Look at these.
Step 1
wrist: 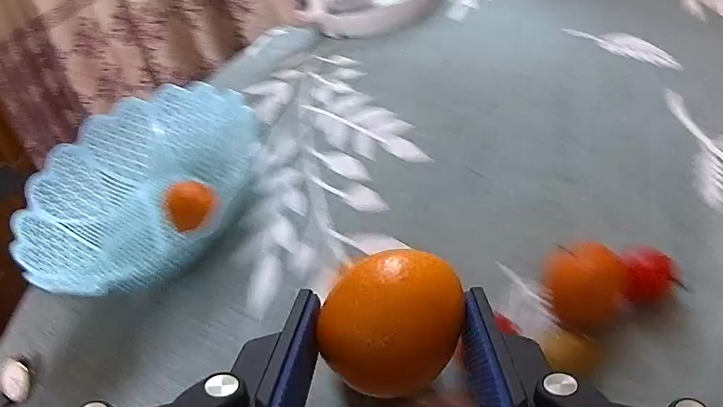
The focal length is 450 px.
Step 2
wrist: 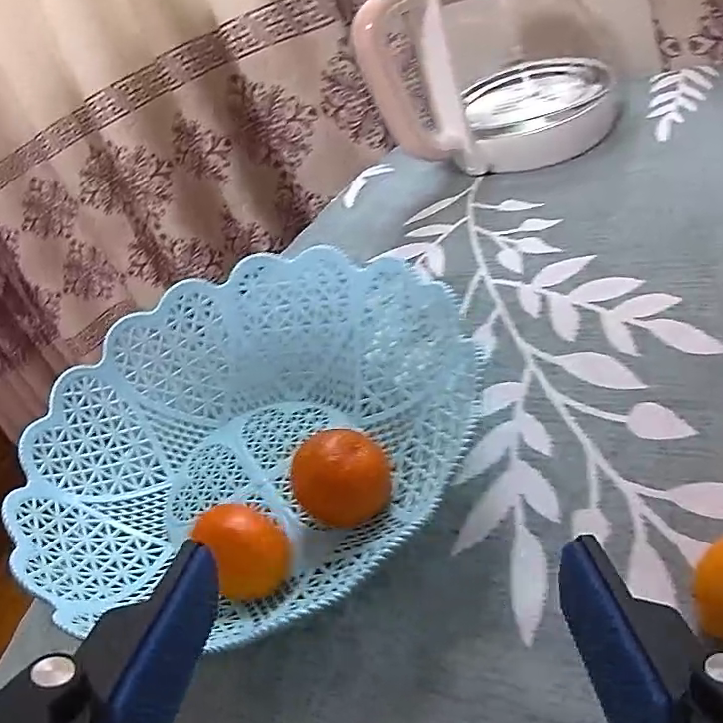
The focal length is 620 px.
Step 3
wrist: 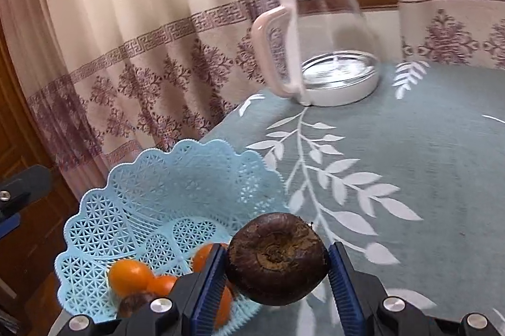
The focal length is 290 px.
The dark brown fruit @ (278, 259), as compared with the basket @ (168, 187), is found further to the right in the image.
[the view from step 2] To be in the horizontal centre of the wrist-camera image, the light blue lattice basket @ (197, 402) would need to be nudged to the right.
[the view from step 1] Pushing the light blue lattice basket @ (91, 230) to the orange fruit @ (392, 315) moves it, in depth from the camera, closer
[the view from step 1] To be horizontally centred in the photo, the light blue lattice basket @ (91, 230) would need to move right.
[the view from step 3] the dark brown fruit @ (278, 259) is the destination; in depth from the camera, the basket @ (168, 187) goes closer
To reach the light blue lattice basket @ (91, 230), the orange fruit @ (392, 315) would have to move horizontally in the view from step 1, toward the left.
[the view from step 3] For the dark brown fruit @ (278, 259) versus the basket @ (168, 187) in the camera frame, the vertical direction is down.
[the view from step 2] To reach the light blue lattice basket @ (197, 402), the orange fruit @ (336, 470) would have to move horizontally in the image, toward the left.
